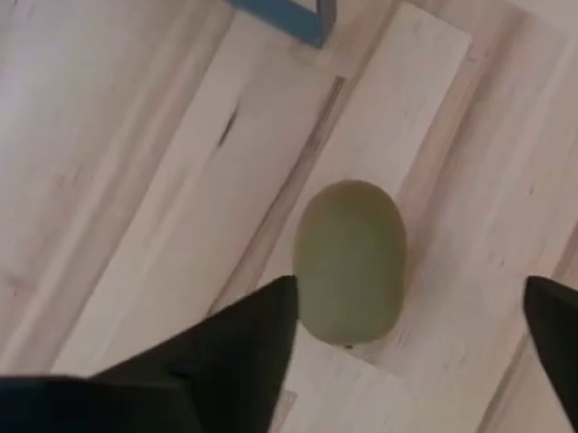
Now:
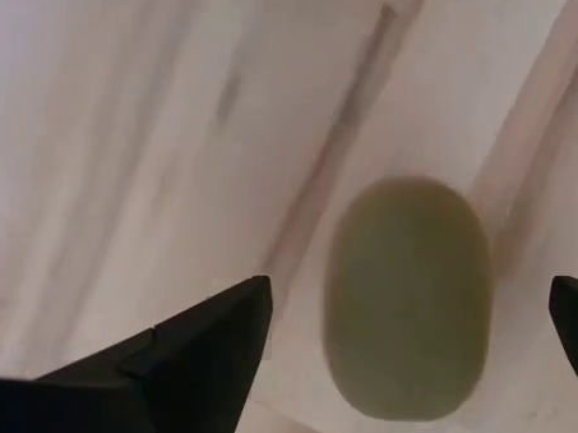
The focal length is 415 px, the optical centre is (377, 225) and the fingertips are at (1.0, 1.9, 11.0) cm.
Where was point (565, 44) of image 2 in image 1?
[454, 105]
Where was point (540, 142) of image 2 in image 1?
[441, 168]
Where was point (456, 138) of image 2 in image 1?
[386, 160]
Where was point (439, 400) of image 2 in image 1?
[371, 328]
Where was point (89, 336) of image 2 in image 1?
[95, 314]
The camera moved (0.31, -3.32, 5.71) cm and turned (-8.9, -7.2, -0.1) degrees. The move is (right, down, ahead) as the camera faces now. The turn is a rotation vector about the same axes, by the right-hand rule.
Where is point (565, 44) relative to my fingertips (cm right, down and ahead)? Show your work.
Match in image 1: (454, 105)
Lens distortion: small
With the camera's turn undone = (454, 105) rotated by (8.9, 7.2, 0.1) degrees = (517, 26)
Parallax in x = 517 − 565 = -48 px
Pixels from centre = 517 − 377 = 140 px
Depth = (focal length × move right − pixels from centre × move ahead) ÷ parallax = (415 × 0.31 − 140 × 5.71) ÷ (-48) = (128.65 − 799.4) ÷ (-48) = -670.75 ÷ (-48) = 14.0 cm
Right of the camera = (x − centre x) × depth ÷ focal length = (565 − 377) × 14.0 ÷ 415 = 6.3 cm
Down from the camera = (y − centre y) × depth ÷ focal length = (44 − 225) × 14.0 ÷ 415 = -6.1 cm
Offset = (right, down, depth) − fingertips = (6.3, -6.1, 14.0) − (1.0, 1.9, 11.0) = (5.3, -8.0, 3.0) cm
Between the fingers? no
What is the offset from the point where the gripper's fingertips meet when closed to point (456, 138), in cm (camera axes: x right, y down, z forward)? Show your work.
Match in image 1: (386, 160)
Lens distortion: small
With the camera's turn undone = (386, 160) rotated by (8.9, 7.2, 0.1) degrees = (440, 91)
Parallax in y = 91 − 138 = -47 px
Pixels from centre = 91 − 225 = -134 px
Depth = (focal length × move down − pixels from centre × move ahead) ÷ parallax = (415 × (-3.32) − (-134) × 5.71) ÷ (-47) = (-1377.8 − (-765.14)) ÷ (-47) = -612.66 ÷ (-47) = 13.0 cm
Right of the camera = (x − centre x) × depth ÷ focal length = (456 − 377) × 13.0 ÷ 415 = 2.5 cm
Down from the camera = (y − centre y) × depth ÷ focal length = (138 − 225) × 13.0 ÷ 415 = -2.7 cm
Offset = (right, down, depth) − fingertips = (2.5, -2.7, 13.0) − (1.0, 1.9, 11.0) = (1.5, -4.6, 2.0) cm
Between the fingers? no
